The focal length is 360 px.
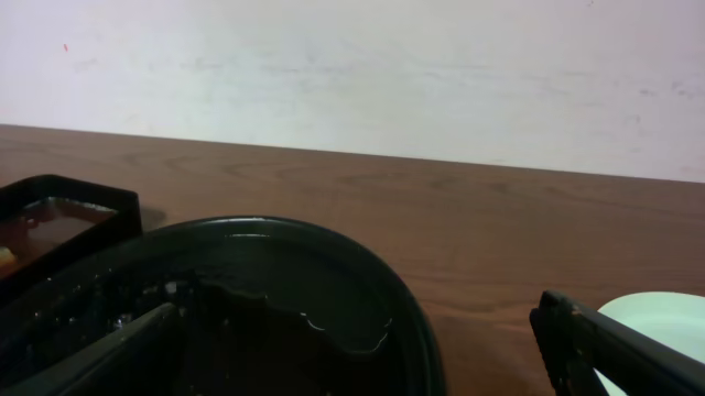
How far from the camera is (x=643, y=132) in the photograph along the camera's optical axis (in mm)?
545

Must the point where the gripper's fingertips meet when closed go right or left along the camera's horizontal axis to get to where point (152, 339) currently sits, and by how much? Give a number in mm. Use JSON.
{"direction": "left", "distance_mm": 45}

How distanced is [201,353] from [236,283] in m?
0.072

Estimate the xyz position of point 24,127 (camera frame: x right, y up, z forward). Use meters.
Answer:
(-0.680, 0.146, 0.742)

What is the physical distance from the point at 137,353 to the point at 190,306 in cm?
25.9

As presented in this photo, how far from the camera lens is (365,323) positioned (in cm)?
29.3

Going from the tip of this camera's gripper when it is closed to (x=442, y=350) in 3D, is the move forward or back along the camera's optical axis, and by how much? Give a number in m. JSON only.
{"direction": "forward", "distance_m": 0.188}

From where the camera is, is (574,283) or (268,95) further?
(268,95)

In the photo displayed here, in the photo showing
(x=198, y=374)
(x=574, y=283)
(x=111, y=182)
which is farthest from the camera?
(x=111, y=182)

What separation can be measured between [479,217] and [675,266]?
199 millimetres

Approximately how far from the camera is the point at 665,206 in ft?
1.557

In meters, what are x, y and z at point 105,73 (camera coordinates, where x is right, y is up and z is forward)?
(-0.440, 0.223, 0.638)

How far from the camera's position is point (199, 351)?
0.275 m

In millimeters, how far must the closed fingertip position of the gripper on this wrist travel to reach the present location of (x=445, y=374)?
207

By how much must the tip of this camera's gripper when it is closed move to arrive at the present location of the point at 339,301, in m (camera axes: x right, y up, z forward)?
(-0.008, -0.058, 0.220)

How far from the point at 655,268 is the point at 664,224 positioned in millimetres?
108

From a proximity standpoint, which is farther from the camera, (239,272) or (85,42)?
(85,42)

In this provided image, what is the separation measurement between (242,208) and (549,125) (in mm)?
483

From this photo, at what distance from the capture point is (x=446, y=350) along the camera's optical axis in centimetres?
28.2

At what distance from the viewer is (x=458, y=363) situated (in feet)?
0.890

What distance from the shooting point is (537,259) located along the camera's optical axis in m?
0.380

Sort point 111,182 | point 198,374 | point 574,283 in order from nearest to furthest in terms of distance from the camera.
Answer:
point 198,374 → point 574,283 → point 111,182

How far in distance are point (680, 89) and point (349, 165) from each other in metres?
0.491

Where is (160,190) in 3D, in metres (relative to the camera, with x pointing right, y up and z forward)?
(-0.269, 0.008, 0.506)

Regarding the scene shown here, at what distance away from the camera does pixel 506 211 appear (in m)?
0.463

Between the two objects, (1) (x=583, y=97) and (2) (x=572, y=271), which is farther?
(1) (x=583, y=97)

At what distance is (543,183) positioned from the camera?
53.1 centimetres
